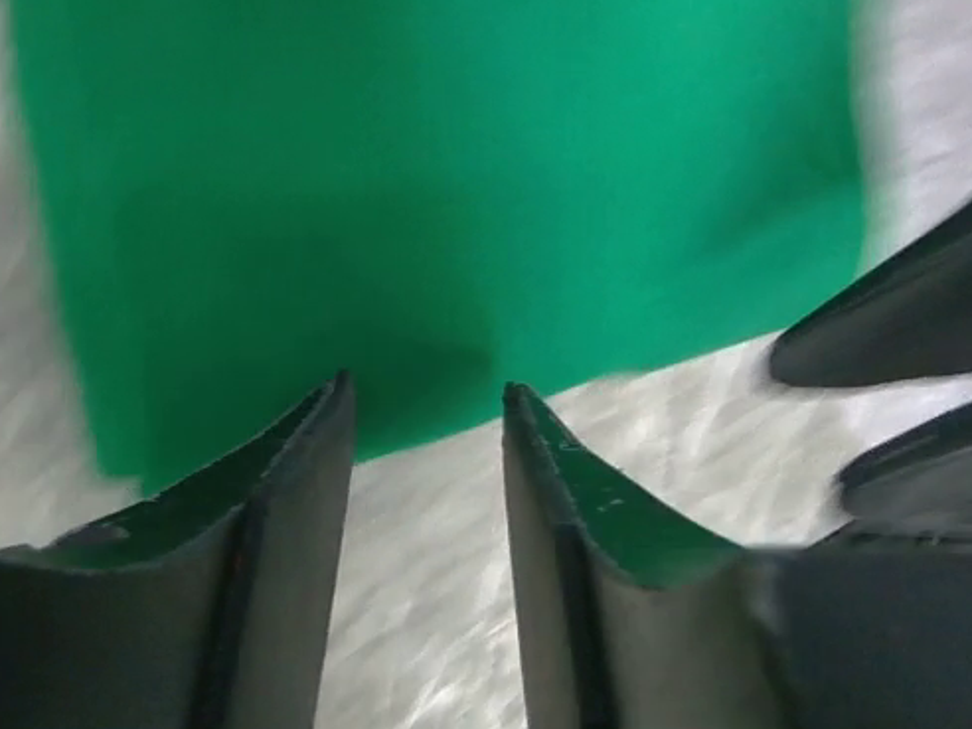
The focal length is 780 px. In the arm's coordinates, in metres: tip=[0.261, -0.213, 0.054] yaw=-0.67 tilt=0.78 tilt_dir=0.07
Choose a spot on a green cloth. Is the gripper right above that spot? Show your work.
Green cloth: pixel (441, 111)
Going straight down, the gripper lands at: (323, 320)
Offset right in the image ≈ 0.032 m
Offset up in the image ≈ 0.046 m
Image right, in the arm's axes = (cos(yaw), sin(yaw)) = (cos(-0.67), sin(-0.67)) = (0.784, -0.621)
Image up, in the arm's axes = (-sin(yaw), cos(yaw)) = (0.621, 0.784)
Move = offset right × image right + offset up × image up = 0.032 × (0.784, -0.621) + 0.046 × (0.621, 0.784) = (0.054, 0.016) m
Target = tip + move = (0.261, -0.213) + (0.054, 0.016) = (0.315, -0.197) m
Length of the move = √(0.054² + 0.016²) = 0.056 m
Lined up (within 0.02 m)? 0.056 ≥ 0.02, so no
